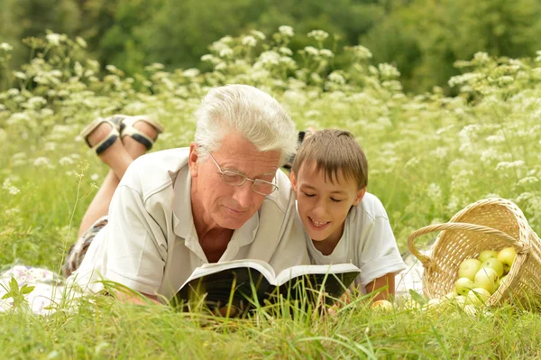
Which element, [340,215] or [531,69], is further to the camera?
[531,69]

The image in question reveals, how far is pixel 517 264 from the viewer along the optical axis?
3408mm

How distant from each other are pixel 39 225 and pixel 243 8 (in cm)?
2022

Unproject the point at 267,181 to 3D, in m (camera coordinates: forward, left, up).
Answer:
(2.85, 0.01, -0.01)

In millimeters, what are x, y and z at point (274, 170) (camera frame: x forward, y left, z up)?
(2873, -15, 34)

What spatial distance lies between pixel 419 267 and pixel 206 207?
221 centimetres

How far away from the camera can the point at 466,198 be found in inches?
199

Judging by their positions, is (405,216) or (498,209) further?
(405,216)

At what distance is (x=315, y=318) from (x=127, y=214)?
3.32 ft

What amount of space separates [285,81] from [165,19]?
644 inches

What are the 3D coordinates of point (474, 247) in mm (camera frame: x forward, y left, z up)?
(4082, -1097, -363)

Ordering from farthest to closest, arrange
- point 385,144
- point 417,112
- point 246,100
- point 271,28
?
point 271,28 > point 417,112 > point 385,144 > point 246,100

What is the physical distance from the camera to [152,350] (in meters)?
2.02

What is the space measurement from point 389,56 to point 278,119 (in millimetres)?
18874

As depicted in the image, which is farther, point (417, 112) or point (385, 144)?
point (417, 112)

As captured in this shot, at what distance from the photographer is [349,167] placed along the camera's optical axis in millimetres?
3117

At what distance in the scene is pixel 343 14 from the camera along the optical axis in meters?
23.8

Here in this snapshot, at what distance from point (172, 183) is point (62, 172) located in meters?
4.00

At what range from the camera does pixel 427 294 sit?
154 inches

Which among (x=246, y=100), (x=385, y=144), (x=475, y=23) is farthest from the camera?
(x=475, y=23)

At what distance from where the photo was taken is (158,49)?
24.6m

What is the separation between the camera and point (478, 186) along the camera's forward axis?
5.41 metres

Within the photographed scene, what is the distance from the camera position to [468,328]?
103 inches
